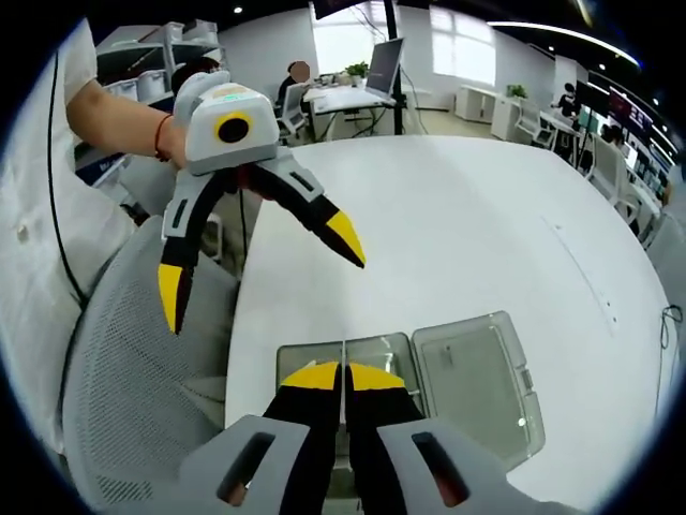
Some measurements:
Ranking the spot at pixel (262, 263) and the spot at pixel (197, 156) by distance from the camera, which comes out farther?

The spot at pixel (262, 263)

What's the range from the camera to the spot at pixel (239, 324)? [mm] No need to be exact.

256 millimetres

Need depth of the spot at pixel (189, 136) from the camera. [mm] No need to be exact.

115 millimetres

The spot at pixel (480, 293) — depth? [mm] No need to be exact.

249 millimetres

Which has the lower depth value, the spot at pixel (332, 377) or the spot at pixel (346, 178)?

The spot at pixel (332, 377)

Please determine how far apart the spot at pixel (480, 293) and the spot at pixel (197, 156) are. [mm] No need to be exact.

329 millimetres

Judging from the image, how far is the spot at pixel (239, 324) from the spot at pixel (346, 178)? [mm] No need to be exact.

355 millimetres

